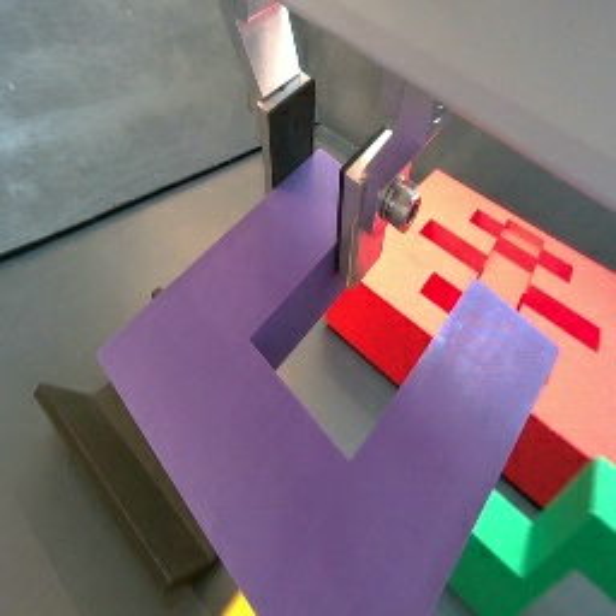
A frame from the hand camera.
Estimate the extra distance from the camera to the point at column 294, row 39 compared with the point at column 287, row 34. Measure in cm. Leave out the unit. 48
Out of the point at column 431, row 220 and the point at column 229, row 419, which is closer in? point at column 229, row 419
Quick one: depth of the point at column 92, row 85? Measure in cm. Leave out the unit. 38
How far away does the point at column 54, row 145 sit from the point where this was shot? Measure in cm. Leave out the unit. 35
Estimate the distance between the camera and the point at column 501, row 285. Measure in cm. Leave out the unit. 35
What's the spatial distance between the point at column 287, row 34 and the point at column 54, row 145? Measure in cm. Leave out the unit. 31
